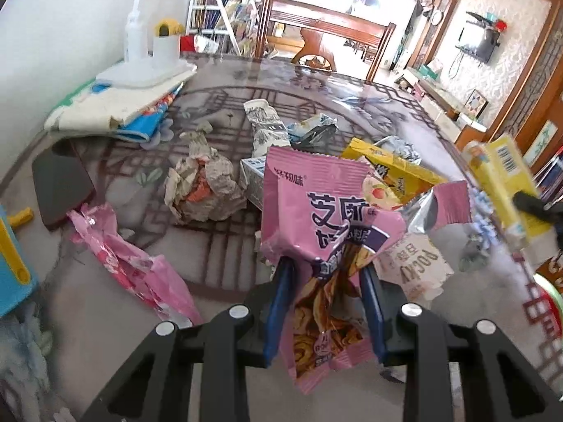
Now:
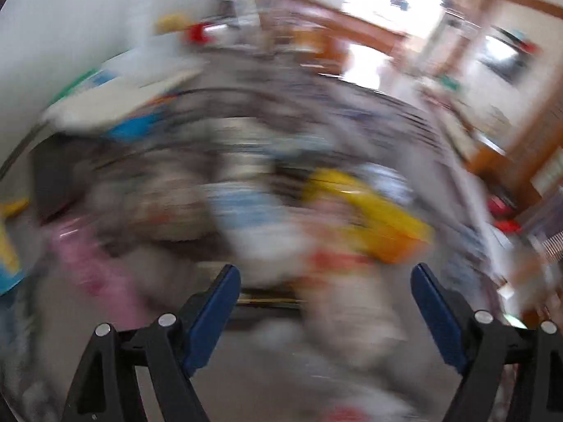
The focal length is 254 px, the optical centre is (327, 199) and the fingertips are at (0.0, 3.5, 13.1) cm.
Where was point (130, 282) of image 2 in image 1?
[168, 268]
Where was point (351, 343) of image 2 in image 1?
[421, 284]
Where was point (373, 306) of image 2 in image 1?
[433, 251]
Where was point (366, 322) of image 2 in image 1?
[430, 265]
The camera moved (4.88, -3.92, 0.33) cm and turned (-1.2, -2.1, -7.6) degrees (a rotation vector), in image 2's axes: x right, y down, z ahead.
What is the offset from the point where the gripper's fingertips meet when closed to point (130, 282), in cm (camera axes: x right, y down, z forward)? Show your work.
Same point in image 1: (168, 268)
Lens distortion: too large to triangulate
Depth: about 17.8 cm
Right of the camera: about -18.8 cm
Down from the camera: about 8.0 cm
Offset = (right, down, depth) - fingertips = (-18.8, 8.0, 17.8) - (0.0, 3.5, 13.1) = (-18.8, 4.5, 4.7) cm
Between the fingers? no
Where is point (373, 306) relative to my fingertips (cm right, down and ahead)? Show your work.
Same point in image 1: (433, 251)
Lens distortion: small
Without the rotation = (433, 251) rotated by (1.2, 2.1, 7.6) degrees = (436, 261)
Parallax in x = 436 - 373 = 63 px
Pixels from centre = 436 - 327 = 109 px
Depth = (focal length * move right - pixels from centre * move ahead) / parallax = (254 * 4.88 - 109 * 0.33) / 63 = (1239.52 - 35.97) / 63 = 1203.55 / 63 = 19.1 cm
Right of the camera: about 3.8 cm
Down from the camera: about 8.7 cm
Offset = (right, down, depth) - fingertips = (3.8, 8.7, 19.1) - (0.0, 3.5, 13.1) = (3.8, 5.2, 6.0) cm
Between the fingers? no
